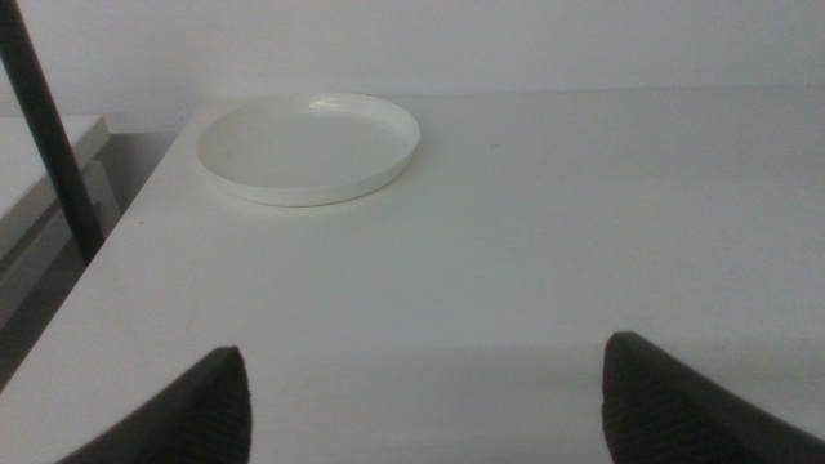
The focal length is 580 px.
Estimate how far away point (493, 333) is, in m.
0.322
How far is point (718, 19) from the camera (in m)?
0.577
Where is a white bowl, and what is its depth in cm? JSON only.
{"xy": [302, 150], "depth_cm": 51.6}
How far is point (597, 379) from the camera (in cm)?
29.3
